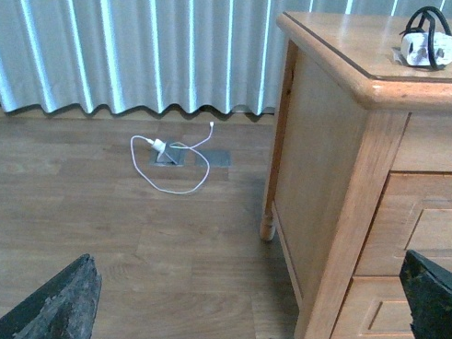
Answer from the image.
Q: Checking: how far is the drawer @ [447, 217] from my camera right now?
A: roughly 0.404 meters
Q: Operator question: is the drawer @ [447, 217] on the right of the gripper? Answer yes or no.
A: yes
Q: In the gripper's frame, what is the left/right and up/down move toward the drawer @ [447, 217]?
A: 0.256 meters right and 0.154 meters down
